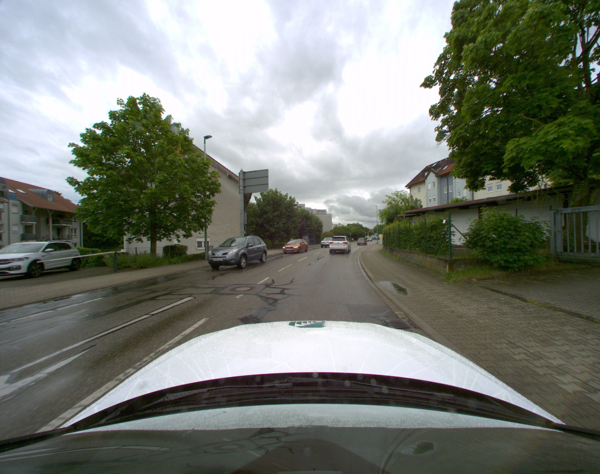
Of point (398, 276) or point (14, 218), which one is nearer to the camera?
point (398, 276)

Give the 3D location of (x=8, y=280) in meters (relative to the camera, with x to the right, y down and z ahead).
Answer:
(-11.78, 1.75, 8.95)

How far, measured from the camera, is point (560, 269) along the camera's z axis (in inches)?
260

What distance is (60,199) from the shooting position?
44.3m

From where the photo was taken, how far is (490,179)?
9388 mm

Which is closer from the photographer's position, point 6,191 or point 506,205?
point 506,205

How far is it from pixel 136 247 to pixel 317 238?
36791 millimetres

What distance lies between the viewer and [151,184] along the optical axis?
44.2 feet

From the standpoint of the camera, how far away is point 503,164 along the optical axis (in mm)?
6040

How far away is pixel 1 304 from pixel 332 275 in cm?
921

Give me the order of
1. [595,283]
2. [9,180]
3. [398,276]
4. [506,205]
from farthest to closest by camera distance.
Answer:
1. [9,180]
2. [506,205]
3. [398,276]
4. [595,283]

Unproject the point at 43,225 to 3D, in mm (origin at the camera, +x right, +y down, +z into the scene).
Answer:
(-44418, -1735, 38292)

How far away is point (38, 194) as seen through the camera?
38.8 m

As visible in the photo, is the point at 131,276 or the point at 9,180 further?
the point at 9,180

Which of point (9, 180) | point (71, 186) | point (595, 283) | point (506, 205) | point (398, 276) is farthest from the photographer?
point (9, 180)

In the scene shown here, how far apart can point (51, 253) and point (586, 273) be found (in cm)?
1982

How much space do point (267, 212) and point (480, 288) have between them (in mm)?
29093

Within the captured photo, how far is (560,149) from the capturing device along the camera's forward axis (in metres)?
4.71

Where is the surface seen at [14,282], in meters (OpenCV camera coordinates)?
(-10.56, 1.70, 8.17)

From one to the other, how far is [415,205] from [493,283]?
40.4 meters

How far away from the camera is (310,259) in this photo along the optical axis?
15.1 m

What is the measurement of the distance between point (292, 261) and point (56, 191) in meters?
64.6

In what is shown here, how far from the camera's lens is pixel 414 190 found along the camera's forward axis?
5240 cm
